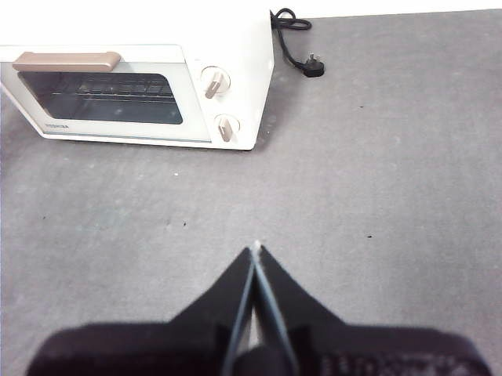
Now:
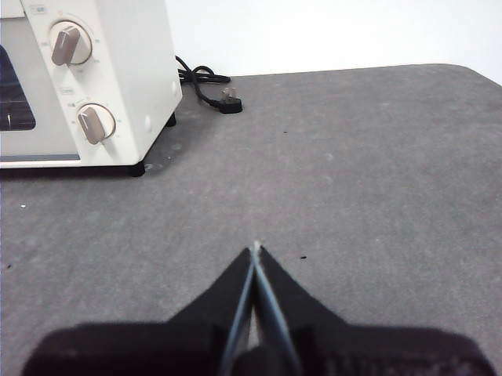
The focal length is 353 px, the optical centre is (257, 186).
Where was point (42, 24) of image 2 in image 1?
[197, 68]
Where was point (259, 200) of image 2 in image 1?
[339, 182]
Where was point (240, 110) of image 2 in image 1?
[322, 73]
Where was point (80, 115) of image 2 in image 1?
[219, 126]
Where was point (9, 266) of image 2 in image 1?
[184, 224]
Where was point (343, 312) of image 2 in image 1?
[392, 278]
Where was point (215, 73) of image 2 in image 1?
[296, 16]
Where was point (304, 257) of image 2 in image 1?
[370, 236]
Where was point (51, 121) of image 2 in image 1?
[194, 121]
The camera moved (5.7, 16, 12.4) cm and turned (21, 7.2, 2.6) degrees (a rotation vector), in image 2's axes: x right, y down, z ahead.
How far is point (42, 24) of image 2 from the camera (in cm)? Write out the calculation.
In image 1: (197, 68)
Lens distortion: small
Corrected for the turn = (197, 68) rotated by (-21, -7.2, -2.6) degrees = (152, 204)
Shift in y = 204 − 24 = 180 px
Pixels from centre = 204 − 186 = 18 px
Depth = (focal length × move down − pixels from centre × move ahead) / shift = (353 × 16 − 18 × 12.4) / 180 = (5648 − 223.2) / 180 = 5424.8 / 180 = 30.1 cm
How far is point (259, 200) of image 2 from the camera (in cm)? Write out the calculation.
In image 1: (339, 182)
Lens distortion: small
Corrected for the turn = (339, 182) rotated by (-21, -7.2, -2.6) degrees = (299, 313)
Shift in y = 313 − 200 = 113 px
Pixels from centre = 313 − 186 = 127 px
Depth = (focal length × move down − pixels from centre × move ahead) / shift = (353 × 16 − 127 × 12.4) / 113 = (5648 − 1574.8) / 113 = 4073.2 / 113 = 36.0 cm
